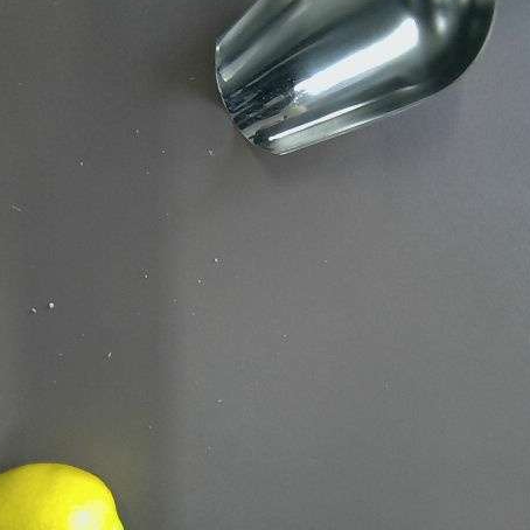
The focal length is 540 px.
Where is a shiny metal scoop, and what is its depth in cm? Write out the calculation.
Location: (355, 51)
Endpoints: (215, 62), (472, 62)
Span in pixels = 472 - 215 = 257 px
True span ~ 13.6 cm
Distance = focal length * true span / span in pixels = 540 * 13.6 / 257 = 28.6 cm
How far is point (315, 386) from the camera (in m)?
0.333
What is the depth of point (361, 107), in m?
0.296
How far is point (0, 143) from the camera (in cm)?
31.8
